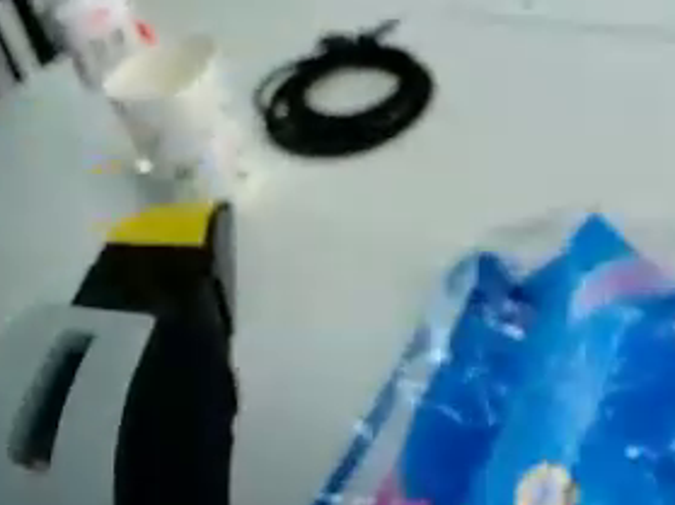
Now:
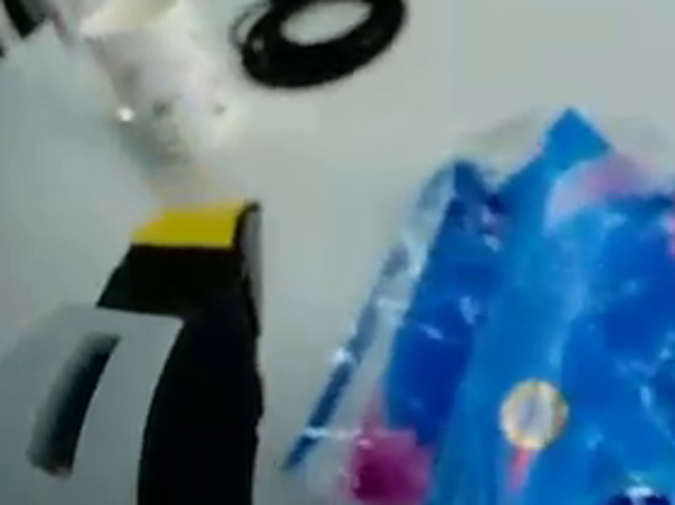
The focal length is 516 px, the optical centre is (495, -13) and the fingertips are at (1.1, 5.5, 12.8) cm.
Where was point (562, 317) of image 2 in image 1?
[579, 408]
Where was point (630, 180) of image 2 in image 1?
[650, 281]
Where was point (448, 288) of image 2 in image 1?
[468, 373]
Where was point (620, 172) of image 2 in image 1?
[641, 274]
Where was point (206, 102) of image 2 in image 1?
[228, 168]
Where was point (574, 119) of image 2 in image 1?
[599, 224]
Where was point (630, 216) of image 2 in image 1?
[648, 312]
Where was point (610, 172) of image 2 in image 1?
[632, 274]
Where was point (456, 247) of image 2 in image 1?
[476, 334]
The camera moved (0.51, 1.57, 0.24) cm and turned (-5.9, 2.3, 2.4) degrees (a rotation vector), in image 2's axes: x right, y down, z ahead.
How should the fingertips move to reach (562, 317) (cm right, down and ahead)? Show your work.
In image 1: (579, 408)
Lens distortion: too large to triangulate
Depth ≈ 10.9 cm
Right of the camera ≈ 1.7 cm
Down from the camera ≈ 8.3 cm
From the fingertips = (right, down, depth) - fingertips = (1.7, 8.3, 10.9) - (1.1, 5.5, 12.8) = (0.6, 2.8, -1.9) cm
If I closed now, would that point be between the fingertips? no
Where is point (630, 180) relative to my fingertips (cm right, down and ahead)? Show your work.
In image 1: (650, 281)
Lens distortion: too large to triangulate
Depth ≈ 14.6 cm
Right of the camera ≈ 4.1 cm
Down from the camera ≈ 5.9 cm
From the fingertips = (right, down, depth) - fingertips = (4.1, 5.9, 14.6) - (1.1, 5.5, 12.8) = (3.0, 0.4, 1.8) cm
If I closed now, would that point be between the fingertips? no
